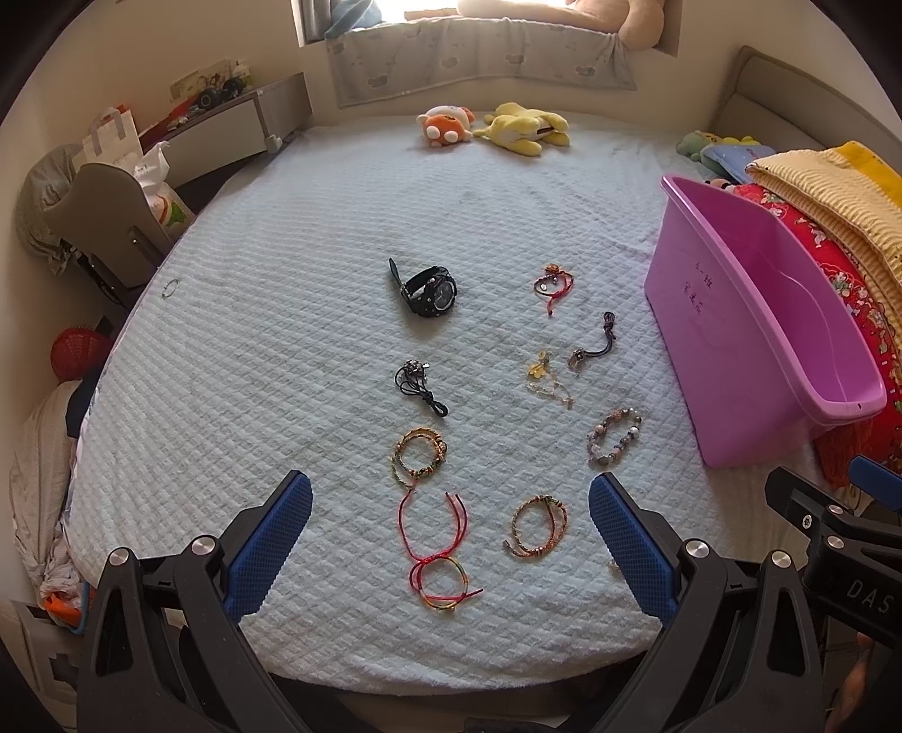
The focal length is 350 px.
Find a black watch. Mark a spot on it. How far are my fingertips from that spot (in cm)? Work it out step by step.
Where the fingertips would meet: at (450, 467), depth ~ 13.1 cm
Black watch: at (437, 283), depth ~ 41.3 cm
Ahead = object depth - fingertip depth = 41.3 - 13.1 = 28.2 cm
Right of the fingertips ~ -1.7 cm
Down from the fingertips ~ -14.9 cm
Total distance = sqrt(ahead**2 + right**2 + down**2) = sqrt(28.2**2 + (-1.7)**2 + (-14.9)**2) = 31.9 cm
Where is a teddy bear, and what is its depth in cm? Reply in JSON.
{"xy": [514, 128], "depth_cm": 69.9}
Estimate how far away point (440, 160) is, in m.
0.724
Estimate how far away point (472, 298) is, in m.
0.456
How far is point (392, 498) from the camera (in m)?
0.319
